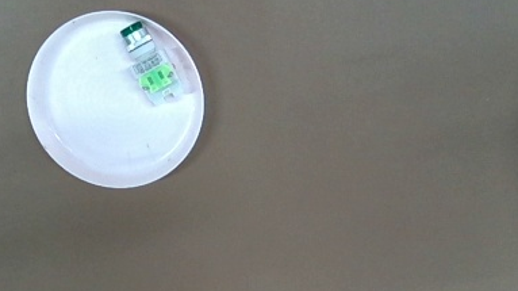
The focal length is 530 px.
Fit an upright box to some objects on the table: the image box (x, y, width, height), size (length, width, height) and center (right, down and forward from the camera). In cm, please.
- white plastic object: [120, 20, 63, 86], [8.4, 3.8, 2.7], [-10.6, -8.3, 52.2] cm

